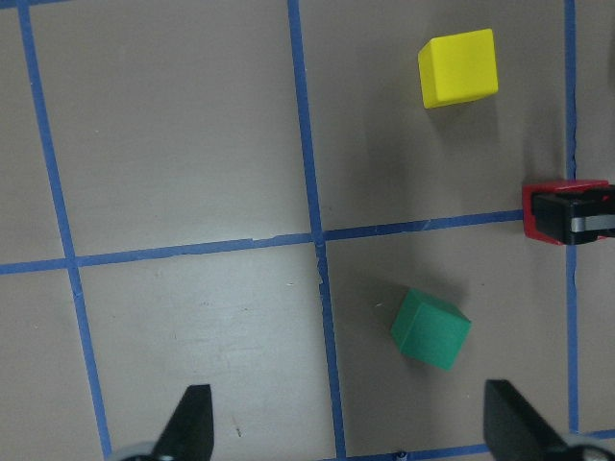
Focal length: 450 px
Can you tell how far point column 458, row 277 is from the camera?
Roughly 43.0cm from the viewpoint.
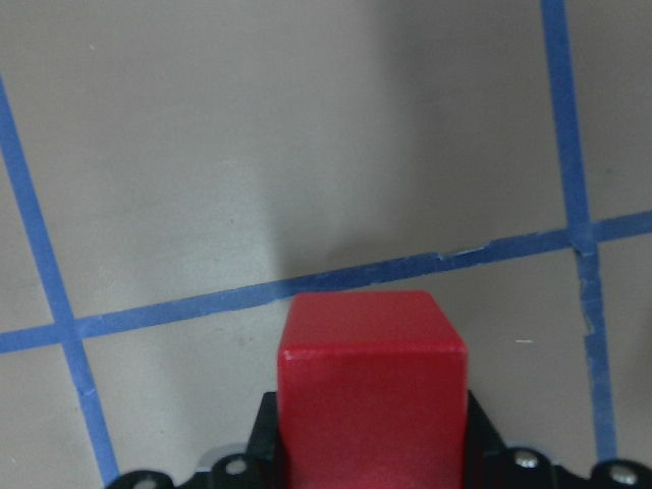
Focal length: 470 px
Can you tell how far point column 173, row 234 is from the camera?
Roughly 21.2cm from the viewpoint.
